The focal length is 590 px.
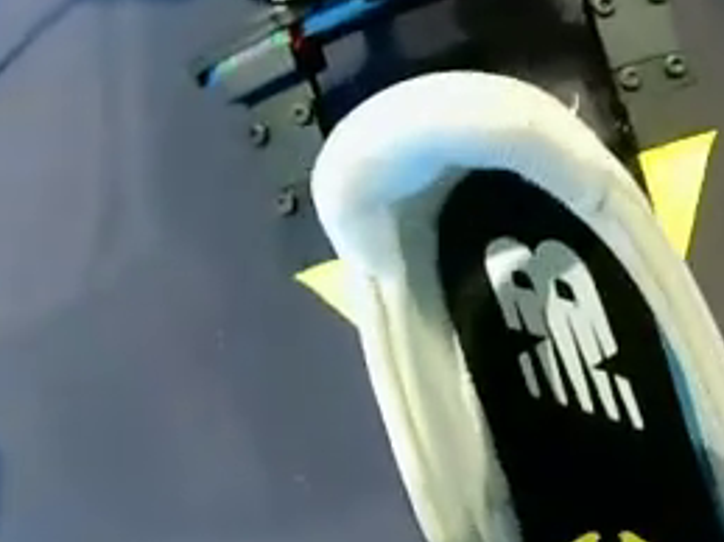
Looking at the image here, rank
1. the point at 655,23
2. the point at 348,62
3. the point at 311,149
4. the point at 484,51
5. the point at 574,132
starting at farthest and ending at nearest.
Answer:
the point at 348,62 → the point at 484,51 → the point at 311,149 → the point at 655,23 → the point at 574,132

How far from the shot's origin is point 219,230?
0.240 m

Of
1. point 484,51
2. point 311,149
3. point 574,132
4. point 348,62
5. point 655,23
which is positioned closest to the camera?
point 574,132

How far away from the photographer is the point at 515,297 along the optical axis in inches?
6.12

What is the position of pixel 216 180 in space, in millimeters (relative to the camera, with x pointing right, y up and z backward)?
(-63, 37, -243)

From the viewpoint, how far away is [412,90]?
0.271 feet

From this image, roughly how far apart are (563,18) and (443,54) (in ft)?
0.151

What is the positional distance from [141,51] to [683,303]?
0.899 ft

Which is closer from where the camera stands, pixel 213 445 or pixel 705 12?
pixel 705 12

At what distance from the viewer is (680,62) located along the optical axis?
0.123 meters

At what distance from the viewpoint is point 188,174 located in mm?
249

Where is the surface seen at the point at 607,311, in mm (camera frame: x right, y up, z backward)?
(63, -10, -141)

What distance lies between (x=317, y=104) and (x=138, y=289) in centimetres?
14.3

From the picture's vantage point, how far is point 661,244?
0.096 metres

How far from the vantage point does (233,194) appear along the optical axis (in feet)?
0.783

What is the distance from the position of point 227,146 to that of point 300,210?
10.0 centimetres

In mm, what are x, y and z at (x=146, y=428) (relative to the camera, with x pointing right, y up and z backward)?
(-104, -65, -253)

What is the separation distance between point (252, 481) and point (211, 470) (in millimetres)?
22

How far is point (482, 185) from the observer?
0.512 ft

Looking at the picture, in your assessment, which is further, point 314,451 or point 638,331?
point 314,451

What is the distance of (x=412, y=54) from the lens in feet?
0.703

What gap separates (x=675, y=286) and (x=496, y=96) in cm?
4.9

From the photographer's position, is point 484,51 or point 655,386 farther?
point 484,51
